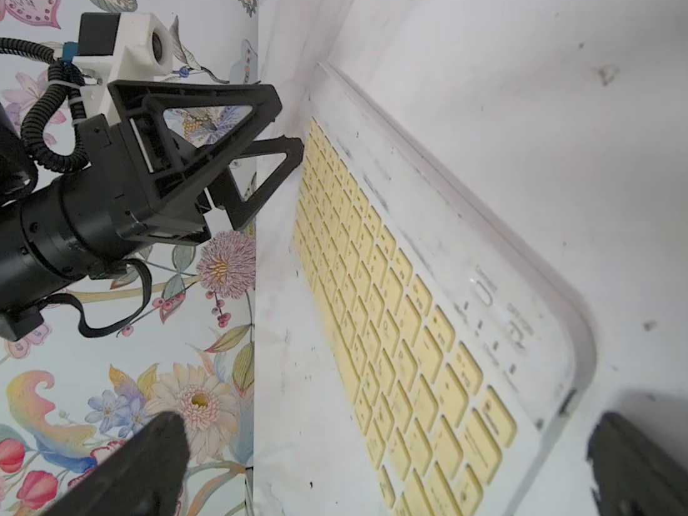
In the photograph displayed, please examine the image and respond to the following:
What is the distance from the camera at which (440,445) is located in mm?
165

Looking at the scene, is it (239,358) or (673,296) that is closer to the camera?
(673,296)

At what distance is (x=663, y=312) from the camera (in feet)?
0.268

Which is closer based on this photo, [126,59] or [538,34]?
[538,34]

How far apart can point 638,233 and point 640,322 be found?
0.059 feet

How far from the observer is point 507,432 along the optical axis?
13.0cm

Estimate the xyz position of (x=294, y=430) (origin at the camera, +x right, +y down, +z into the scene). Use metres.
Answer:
(-0.039, 0.133, 0.382)

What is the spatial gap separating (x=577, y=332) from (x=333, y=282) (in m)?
0.177

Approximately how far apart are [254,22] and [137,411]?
1.695 ft

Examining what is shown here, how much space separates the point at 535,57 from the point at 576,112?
2.1cm

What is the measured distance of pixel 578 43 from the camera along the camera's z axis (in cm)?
9.2

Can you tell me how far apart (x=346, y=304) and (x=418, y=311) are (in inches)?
3.13

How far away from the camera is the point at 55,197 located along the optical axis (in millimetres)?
240

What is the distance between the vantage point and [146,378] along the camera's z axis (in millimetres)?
610

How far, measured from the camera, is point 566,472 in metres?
0.110

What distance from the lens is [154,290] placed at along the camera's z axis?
1.950ft

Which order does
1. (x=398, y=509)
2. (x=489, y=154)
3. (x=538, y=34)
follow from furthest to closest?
(x=398, y=509) → (x=489, y=154) → (x=538, y=34)

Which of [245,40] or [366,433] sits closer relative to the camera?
[366,433]

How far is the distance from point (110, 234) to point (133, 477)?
7.24 inches

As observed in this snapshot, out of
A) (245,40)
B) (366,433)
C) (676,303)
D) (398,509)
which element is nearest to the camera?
(676,303)

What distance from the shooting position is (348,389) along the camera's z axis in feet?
0.829

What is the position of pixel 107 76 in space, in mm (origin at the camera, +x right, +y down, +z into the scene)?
(-141, -103, 258)

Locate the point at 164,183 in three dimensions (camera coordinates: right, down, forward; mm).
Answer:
(-84, -34, 206)
